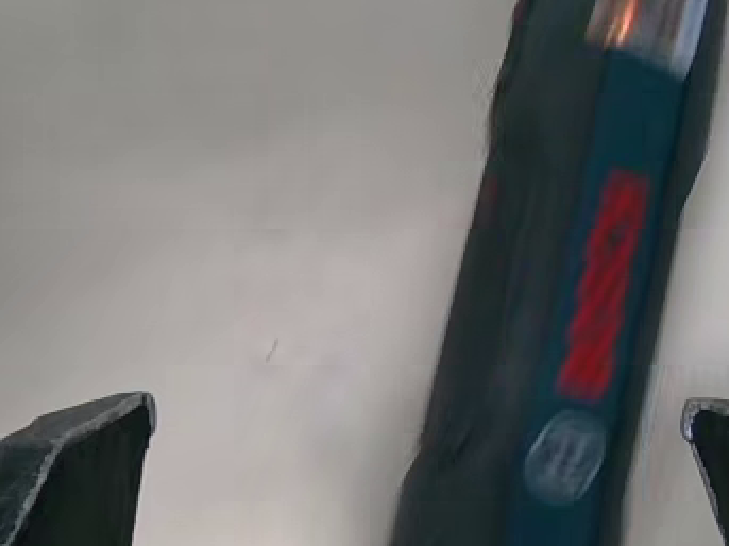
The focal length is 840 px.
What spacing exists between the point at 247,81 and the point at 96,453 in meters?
0.097

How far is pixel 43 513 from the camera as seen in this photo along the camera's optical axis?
0.069 m

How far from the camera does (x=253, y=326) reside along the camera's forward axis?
0.156m

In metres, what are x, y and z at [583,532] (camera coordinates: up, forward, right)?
(-0.037, 0.117, 0.031)

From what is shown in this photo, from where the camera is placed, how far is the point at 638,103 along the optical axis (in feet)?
0.434

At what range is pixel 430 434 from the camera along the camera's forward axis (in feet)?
0.417

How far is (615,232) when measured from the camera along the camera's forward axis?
127 millimetres

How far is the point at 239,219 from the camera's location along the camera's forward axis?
160 millimetres

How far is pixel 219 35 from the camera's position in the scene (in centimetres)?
16.5

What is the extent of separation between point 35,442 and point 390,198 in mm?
96

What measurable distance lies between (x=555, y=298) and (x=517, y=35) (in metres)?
0.049

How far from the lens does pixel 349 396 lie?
153mm

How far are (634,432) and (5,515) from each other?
0.092 metres

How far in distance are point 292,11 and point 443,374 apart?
80 mm

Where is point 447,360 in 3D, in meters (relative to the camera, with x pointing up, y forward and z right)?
(-0.014, 0.130, 0.013)

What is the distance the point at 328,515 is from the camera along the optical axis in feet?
0.486

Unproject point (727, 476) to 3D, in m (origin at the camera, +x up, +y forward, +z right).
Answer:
(-0.024, 0.096, 0.043)

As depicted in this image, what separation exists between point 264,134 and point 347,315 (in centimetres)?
3.8
